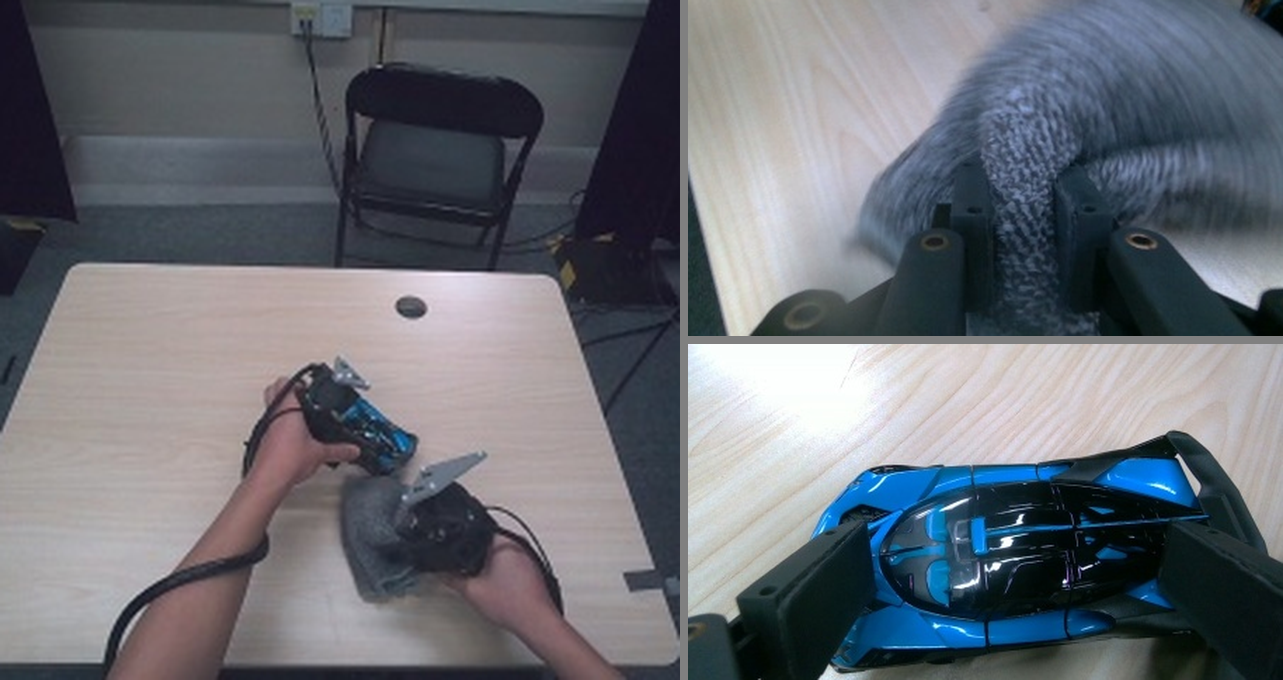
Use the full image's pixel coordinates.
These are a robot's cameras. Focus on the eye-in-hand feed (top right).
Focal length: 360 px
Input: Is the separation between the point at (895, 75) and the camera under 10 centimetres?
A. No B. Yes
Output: A. No
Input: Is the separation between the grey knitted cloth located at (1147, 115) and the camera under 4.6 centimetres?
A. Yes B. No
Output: B. No
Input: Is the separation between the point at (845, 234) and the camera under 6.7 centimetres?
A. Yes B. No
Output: B. No
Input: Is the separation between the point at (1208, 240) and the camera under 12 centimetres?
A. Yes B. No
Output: A. Yes
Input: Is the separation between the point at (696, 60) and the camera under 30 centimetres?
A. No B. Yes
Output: B. Yes
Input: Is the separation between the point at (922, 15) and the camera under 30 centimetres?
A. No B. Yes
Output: B. Yes
